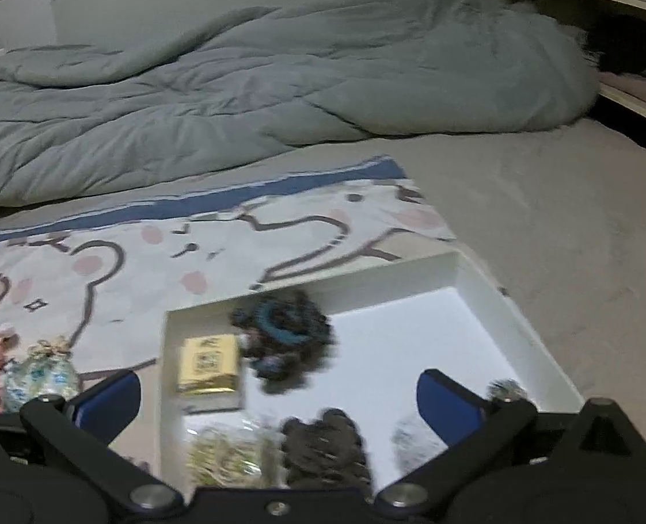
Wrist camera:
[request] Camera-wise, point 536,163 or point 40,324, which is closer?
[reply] point 40,324
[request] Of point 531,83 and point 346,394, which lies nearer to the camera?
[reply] point 346,394
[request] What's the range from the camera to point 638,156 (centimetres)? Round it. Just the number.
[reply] 75
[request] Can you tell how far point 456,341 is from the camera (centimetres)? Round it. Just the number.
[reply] 40
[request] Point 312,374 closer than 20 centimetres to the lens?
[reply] No
